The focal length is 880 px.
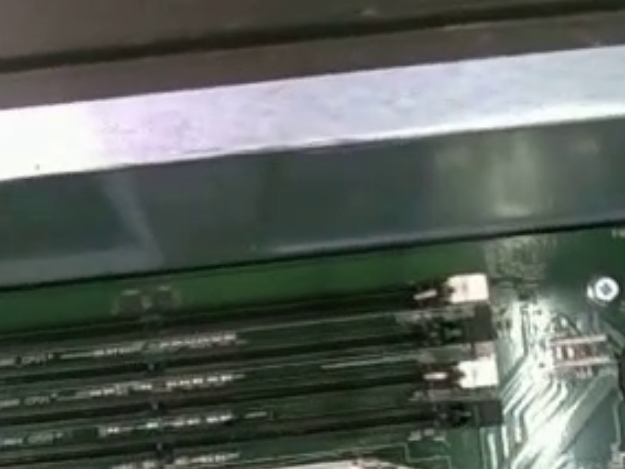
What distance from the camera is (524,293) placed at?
0.234 meters

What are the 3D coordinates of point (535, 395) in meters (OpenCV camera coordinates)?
(0.058, 0.042, 0.230)

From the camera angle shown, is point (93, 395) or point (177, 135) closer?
point (177, 135)

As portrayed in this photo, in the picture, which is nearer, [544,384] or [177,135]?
[177,135]

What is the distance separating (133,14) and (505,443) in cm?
17.8

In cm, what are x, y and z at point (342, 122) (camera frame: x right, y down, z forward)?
(0.2, -1.0, 8.1)

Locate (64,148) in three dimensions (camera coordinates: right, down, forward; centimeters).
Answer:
(-2.2, -0.8, 7.8)

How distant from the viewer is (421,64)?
8.2cm

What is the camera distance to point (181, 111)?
0.079 metres

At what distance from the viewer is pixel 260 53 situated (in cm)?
8.1

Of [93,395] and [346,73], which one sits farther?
[93,395]

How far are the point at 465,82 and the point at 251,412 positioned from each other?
0.500 feet

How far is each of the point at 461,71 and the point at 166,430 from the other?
0.157 metres

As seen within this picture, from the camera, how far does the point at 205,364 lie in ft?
0.723

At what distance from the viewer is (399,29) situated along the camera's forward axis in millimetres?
83

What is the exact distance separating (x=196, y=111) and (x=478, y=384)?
15.0cm

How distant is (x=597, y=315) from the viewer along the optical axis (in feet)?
0.773

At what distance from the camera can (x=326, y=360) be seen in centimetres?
22.4

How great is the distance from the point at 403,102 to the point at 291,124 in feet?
0.034

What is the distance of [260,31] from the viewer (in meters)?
0.081
